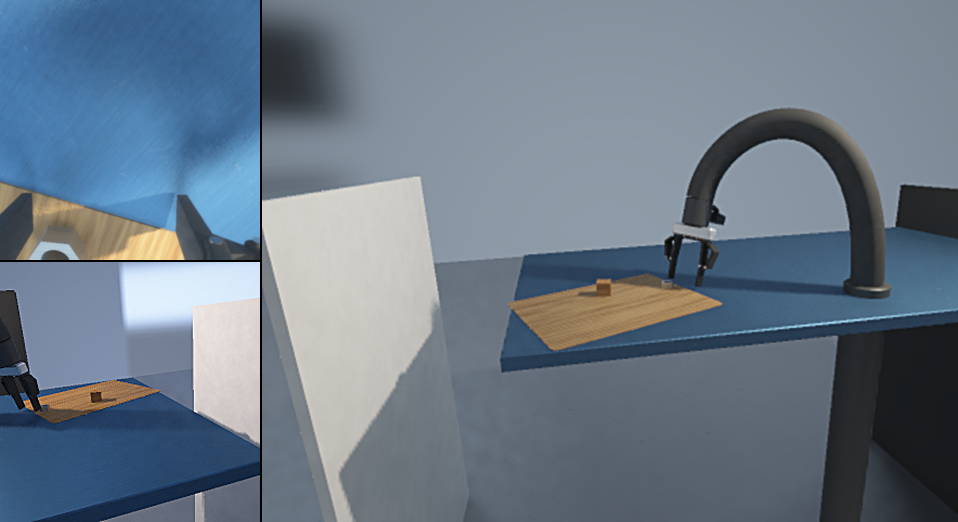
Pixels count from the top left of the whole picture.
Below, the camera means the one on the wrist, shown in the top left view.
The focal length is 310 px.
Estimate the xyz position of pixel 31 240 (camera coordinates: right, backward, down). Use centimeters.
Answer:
(-5.8, -18.0, 6.5)

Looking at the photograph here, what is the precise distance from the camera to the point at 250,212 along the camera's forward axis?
0.542 ft

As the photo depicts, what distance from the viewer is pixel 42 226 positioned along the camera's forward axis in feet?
0.576

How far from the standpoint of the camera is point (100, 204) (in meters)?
0.169

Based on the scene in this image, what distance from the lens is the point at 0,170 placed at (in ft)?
0.541

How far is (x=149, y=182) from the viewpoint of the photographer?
0.162m

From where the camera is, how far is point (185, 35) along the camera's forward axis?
5.26 inches

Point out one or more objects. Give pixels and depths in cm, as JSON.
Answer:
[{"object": "nut", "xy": [59, 242], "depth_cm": 16.3}]

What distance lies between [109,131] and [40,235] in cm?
7.8

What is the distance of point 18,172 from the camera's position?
6.48 inches

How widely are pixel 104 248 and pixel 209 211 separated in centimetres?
6.4

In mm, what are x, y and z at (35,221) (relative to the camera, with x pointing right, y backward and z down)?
(-54, -175, 52)

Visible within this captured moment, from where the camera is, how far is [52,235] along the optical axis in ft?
0.548
